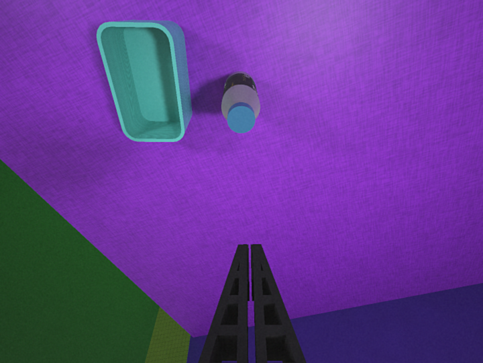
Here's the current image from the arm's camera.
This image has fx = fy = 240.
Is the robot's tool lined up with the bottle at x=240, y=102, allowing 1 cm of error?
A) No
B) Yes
A
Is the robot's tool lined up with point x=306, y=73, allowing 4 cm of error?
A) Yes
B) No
B
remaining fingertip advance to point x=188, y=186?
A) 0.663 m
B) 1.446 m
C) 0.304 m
C
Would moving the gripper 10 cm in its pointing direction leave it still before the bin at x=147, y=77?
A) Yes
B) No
A
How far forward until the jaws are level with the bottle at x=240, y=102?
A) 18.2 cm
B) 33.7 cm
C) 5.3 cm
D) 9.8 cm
A
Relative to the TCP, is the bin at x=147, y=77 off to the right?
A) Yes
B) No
B
